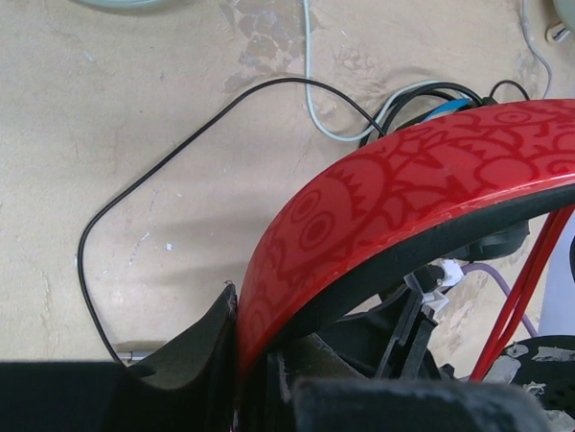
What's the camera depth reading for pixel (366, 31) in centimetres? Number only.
41.9
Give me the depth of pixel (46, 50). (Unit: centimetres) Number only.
28.1
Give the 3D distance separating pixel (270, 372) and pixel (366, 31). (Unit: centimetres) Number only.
40.9
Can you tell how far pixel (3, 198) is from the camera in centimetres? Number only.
28.1
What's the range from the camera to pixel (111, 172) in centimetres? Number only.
31.5
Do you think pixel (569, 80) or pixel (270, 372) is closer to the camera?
pixel (270, 372)
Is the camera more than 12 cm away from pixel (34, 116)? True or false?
true
